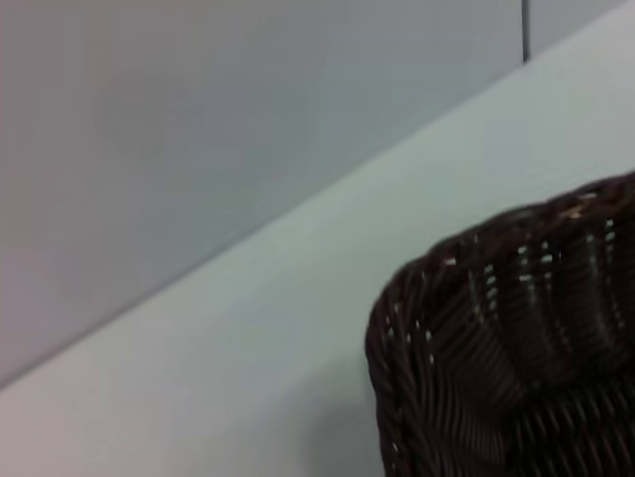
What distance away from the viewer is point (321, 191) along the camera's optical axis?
440 mm

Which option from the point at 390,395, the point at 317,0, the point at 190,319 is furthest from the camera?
the point at 190,319

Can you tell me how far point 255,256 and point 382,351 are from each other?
174mm

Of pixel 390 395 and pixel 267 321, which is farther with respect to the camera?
pixel 267 321

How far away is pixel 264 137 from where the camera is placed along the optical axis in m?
0.382

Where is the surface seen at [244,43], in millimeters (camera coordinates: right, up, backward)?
(-32, 85, -333)

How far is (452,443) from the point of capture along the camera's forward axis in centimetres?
27.6

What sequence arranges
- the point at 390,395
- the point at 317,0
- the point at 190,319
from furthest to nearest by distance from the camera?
the point at 190,319, the point at 317,0, the point at 390,395

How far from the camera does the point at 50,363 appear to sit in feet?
1.380

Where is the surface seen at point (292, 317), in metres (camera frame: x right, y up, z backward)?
(-0.013, -0.042, -0.405)

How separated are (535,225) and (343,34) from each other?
0.137 metres

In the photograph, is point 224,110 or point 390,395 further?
point 224,110

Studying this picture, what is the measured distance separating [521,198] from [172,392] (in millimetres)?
209

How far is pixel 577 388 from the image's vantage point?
0.329 meters

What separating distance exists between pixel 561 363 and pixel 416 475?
4.31 inches

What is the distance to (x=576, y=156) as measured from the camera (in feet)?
1.354

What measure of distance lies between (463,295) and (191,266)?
0.613 feet

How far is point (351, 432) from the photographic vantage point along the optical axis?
36.8 cm

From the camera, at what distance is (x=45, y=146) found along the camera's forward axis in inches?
12.57

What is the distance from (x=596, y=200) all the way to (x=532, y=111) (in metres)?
0.167

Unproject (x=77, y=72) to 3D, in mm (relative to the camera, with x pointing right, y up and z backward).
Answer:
(-94, 65, -302)

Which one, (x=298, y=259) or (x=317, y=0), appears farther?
(x=298, y=259)

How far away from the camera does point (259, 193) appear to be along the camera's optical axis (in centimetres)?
41.1
